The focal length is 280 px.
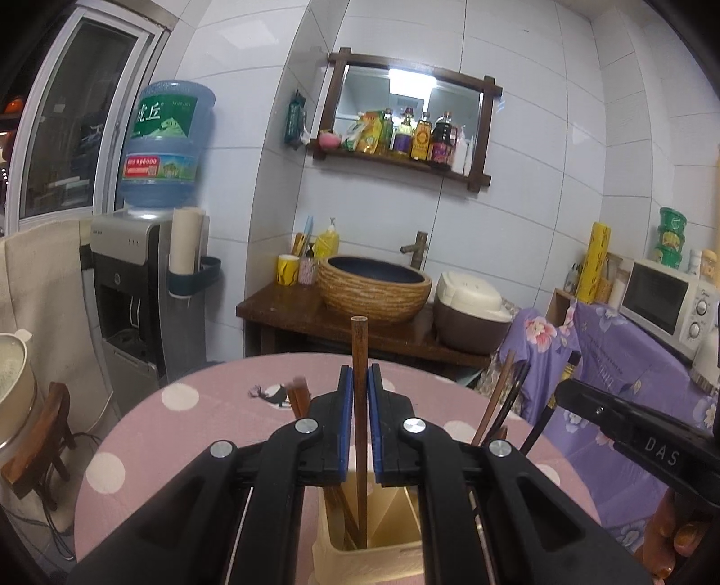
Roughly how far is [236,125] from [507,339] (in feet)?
3.548

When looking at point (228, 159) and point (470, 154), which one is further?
point (470, 154)

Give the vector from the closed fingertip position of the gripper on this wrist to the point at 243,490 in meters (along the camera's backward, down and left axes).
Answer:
(0.073, 0.016, 0.031)

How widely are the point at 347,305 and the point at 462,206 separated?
0.682m

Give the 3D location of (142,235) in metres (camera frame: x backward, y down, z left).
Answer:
(-0.505, -0.164, 0.534)

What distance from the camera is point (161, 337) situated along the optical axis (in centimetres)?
64.4

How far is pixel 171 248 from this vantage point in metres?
0.584

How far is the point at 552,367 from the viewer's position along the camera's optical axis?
0.691 metres

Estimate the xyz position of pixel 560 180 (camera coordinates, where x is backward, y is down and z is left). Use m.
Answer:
(-0.959, -0.579, -0.952)

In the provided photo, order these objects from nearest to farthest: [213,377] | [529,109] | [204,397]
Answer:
[204,397], [213,377], [529,109]

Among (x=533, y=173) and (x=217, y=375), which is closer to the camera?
(x=217, y=375)

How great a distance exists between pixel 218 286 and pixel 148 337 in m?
0.303

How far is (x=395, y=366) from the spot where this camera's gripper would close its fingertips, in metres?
0.521

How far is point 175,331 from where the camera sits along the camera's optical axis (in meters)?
0.712

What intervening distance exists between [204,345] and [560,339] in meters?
1.259

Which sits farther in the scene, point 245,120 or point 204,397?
point 245,120

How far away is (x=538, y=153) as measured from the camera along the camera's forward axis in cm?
93.7

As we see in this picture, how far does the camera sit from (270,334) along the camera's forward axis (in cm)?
82.4

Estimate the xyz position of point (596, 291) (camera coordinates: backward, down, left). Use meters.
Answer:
(-0.883, -0.047, -1.039)

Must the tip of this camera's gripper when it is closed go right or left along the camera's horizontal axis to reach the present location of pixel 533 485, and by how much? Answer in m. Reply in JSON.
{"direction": "right", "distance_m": 0.044}

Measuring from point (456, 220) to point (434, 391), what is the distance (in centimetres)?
79.7

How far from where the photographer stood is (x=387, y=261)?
3.834ft

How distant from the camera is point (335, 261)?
39.02 inches

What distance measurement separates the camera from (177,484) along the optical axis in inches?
1.83

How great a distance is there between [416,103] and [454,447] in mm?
1279

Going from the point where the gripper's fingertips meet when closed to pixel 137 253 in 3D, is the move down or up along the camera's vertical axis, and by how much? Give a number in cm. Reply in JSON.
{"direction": "up", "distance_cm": 15.8}

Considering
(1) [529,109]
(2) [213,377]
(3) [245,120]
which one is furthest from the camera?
(1) [529,109]
